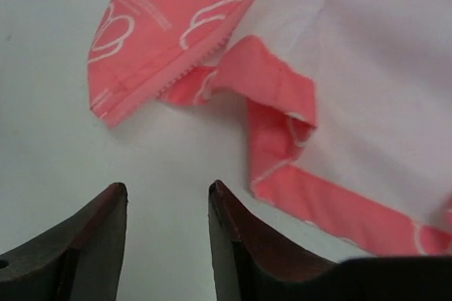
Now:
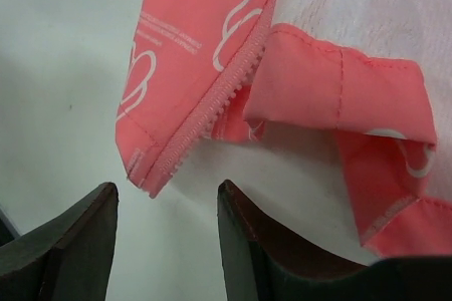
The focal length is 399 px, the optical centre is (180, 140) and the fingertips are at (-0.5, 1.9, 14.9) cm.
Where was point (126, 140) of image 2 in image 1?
[97, 80]
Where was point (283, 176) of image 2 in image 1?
[201, 134]
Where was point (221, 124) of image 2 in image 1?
[168, 87]
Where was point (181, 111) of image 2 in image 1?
[149, 70]
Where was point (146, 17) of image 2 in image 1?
out of view
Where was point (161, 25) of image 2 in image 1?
out of view
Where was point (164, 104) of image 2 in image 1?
[135, 61]
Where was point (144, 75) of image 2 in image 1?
[121, 34]
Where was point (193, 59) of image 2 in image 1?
[163, 34]
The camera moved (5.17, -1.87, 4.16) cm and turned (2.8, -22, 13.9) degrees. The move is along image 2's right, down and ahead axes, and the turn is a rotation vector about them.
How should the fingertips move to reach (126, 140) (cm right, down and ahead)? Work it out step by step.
Match in image 1: (97, 80)
Lens distortion: small
Without the rotation = (97, 80) rotated by (-2.8, 22, -13.9) degrees = (241, 103)
Shift in x = 241 - 126 = 115 px
Pixels from centre = 241 - 180 = 61 px
Depth = (focal length · move right - pixels from centre · move ahead) / shift = (399 · 5.17 - 61 · 4.16) / 115 = (2062.83 - 253.76) / 115 = 1809.07 / 115 = 15.7 cm
Right of the camera = (x - centre x) · depth / focal length = (126 - 180) · 15.7 / 399 = -2.1 cm
Down from the camera = (y - centre y) · depth / focal length = (140 - 140) · 15.7 / 399 = 0.0 cm
Offset = (right, down, depth) - fingertips = (-2.1, 0.0, 15.7) - (-0.5, 1.9, 14.9) = (-1.6, -1.9, 0.8) cm
Would the fingertips close on that exact spot? no
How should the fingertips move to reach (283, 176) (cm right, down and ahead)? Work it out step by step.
Match in image 1: (201, 134)
Lens distortion: small
Without the rotation = (201, 134) rotated by (-2.8, 22, -13.9) degrees = (365, 129)
Shift in x = 365 - 283 = 82 px
Pixels from centre = 365 - 180 = 185 px
Depth = (focal length · move right - pixels from centre · move ahead) / shift = (399 · 5.17 - 185 · 4.16) / 82 = (2062.83 - 769.6) / 82 = 1293.23 / 82 = 15.8 cm
Right of the camera = (x - centre x) · depth / focal length = (283 - 180) · 15.8 / 399 = 4.1 cm
Down from the camera = (y - centre y) · depth / focal length = (176 - 140) · 15.8 / 399 = 1.4 cm
Offset = (right, down, depth) - fingertips = (4.1, 1.4, 15.8) - (-0.5, 1.9, 14.9) = (4.6, -0.5, 0.9) cm
Would the fingertips close on that exact spot? maybe
